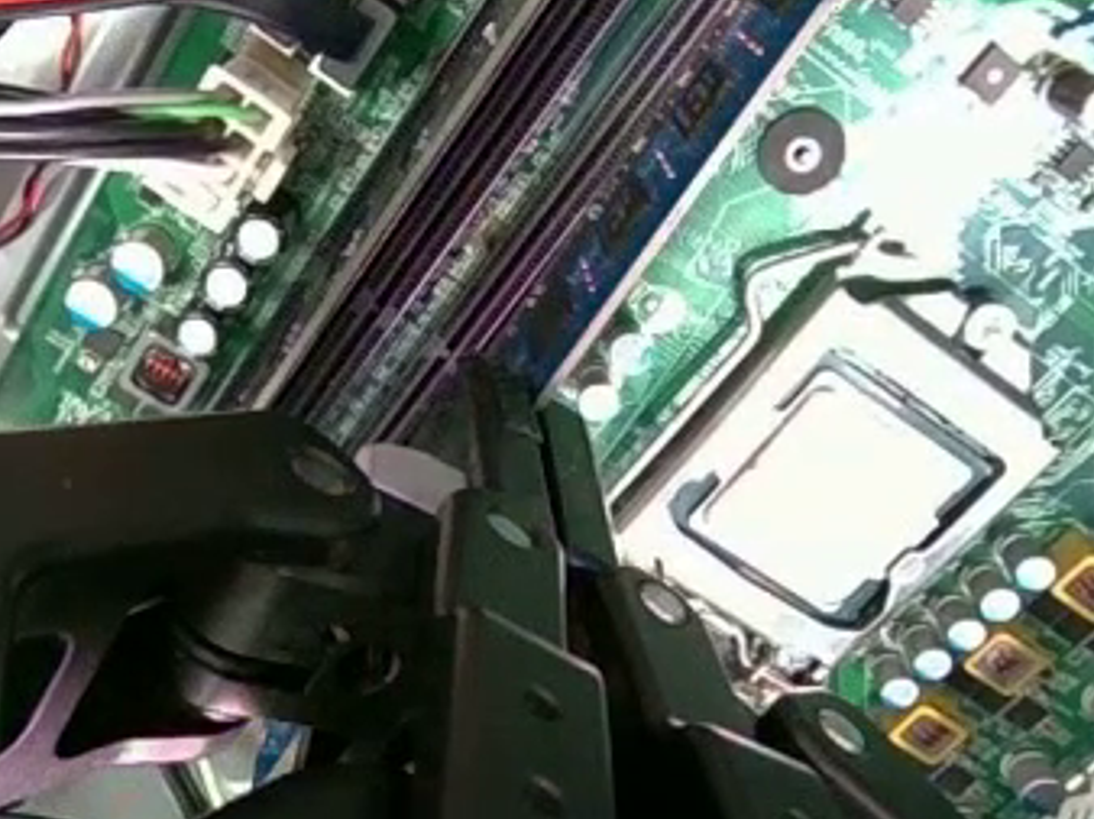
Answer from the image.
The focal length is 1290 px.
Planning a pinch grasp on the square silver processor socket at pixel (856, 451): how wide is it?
~6 centimeters.
